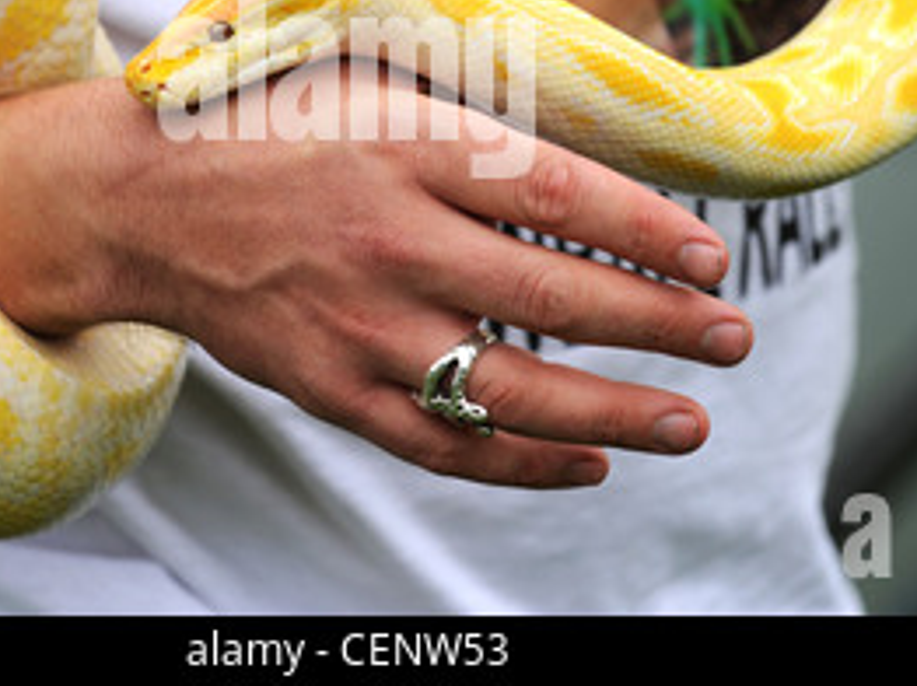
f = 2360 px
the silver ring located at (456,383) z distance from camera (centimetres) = 53.0
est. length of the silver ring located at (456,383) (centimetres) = 2.2
